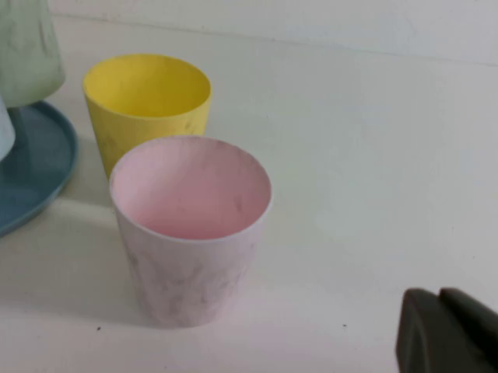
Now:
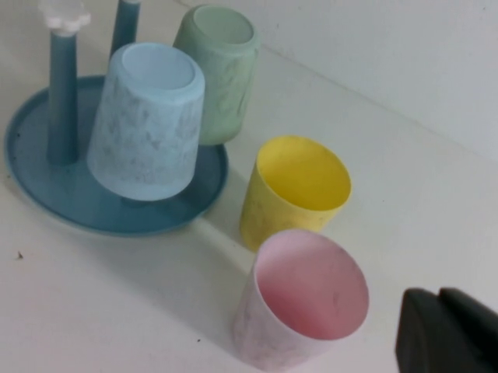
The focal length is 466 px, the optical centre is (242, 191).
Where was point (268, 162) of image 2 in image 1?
[106, 94]
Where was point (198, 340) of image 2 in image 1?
[98, 328]
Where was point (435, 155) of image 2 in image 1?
[302, 61]
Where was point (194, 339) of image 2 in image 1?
[92, 330]
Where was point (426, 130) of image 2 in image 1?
[284, 44]
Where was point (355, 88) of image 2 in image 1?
[199, 28]
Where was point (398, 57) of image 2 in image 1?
out of view
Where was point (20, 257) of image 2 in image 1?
out of view
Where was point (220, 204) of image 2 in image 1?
[80, 176]
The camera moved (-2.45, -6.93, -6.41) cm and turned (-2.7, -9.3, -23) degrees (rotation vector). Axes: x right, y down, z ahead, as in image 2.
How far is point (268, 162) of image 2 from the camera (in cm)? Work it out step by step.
Match in image 1: (106, 94)
Lens distortion: small
Without the rotation = (106, 94) rotated by (2.7, 9.3, 23) degrees = (234, 44)
Parallax in y = 44 − 162 = -118 px
Pixels from centre = 44 − 191 = -147 px
Depth = (focal length × move down − pixels from centre × move ahead) / parallax = (466 × (-6.93) − (-147) × (-6.41)) / (-118) = (-3229.38 − 942.27) / (-118) = -4171.65 / (-118) = 35.4 cm
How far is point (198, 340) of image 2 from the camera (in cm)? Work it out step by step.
Match in image 1: (98, 328)
Lens distortion: small
Without the rotation = (98, 328) rotated by (2.7, 9.3, 23) degrees = (142, 251)
Parallax in y = 251 − 340 = -89 px
Pixels from centre = 251 − 191 = 60 px
Depth = (focal length × move down − pixels from centre × move ahead) / parallax = (466 × (-6.93) − 60 × (-6.41)) / (-89) = (-3229.38 − (-384.6)) / (-89) = -2844.78 / (-89) = 32.0 cm
